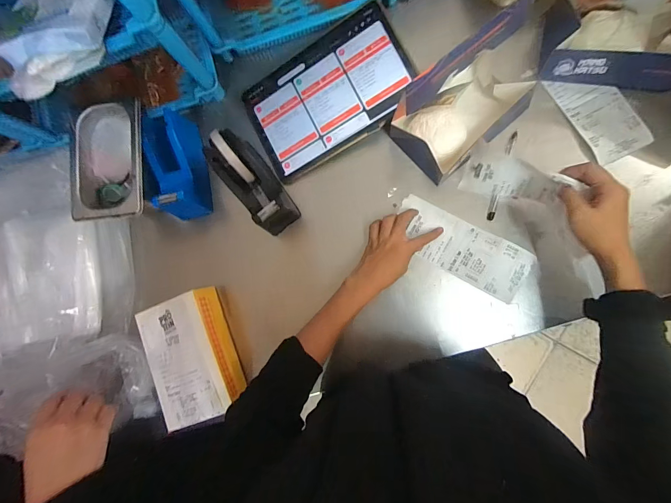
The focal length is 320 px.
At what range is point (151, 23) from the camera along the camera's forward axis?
1.218ft

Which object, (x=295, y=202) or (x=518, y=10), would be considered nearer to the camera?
(x=518, y=10)

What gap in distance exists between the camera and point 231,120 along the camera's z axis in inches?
21.99

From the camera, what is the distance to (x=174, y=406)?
1.473 feet

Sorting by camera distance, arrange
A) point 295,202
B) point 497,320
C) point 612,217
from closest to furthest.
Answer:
point 612,217 < point 497,320 < point 295,202

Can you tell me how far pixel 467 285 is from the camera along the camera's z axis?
0.47 metres

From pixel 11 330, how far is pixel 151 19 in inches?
19.71

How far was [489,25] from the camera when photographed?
34.5 centimetres

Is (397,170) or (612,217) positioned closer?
(612,217)

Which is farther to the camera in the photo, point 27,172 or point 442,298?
point 27,172

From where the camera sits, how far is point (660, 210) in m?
0.44

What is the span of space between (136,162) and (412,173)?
397mm

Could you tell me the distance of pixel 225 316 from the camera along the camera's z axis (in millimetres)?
521

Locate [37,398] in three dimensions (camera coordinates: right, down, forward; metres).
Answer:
(-0.442, 0.218, 0.482)

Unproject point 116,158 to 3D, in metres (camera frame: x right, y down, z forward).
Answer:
(-0.345, -0.146, 0.512)

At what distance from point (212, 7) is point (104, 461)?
0.67 metres

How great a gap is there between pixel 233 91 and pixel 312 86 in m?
0.15

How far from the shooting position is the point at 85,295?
525mm

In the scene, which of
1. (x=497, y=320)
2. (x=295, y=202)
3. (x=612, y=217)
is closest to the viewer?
(x=612, y=217)

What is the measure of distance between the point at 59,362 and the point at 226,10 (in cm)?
61.7

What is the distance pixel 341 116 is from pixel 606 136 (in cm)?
37.6

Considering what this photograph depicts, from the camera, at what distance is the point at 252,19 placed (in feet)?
1.78

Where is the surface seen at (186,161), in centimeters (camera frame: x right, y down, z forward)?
(-23.0, -13.9, 49.9)
